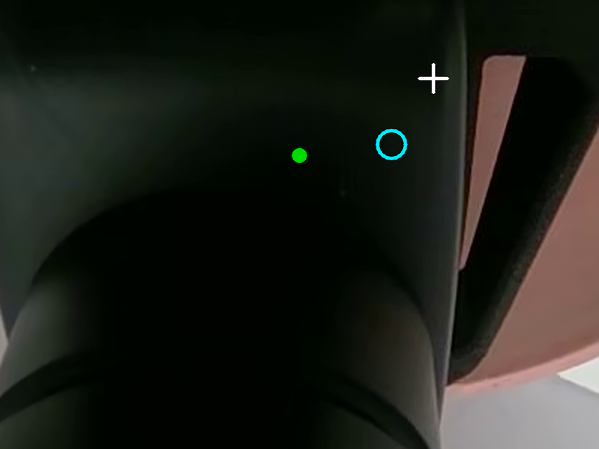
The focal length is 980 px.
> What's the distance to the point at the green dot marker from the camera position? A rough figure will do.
7 cm.
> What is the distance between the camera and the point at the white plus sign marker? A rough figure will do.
7 cm.
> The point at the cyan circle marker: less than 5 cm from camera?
Nope.
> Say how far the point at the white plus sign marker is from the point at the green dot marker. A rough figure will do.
1 cm.
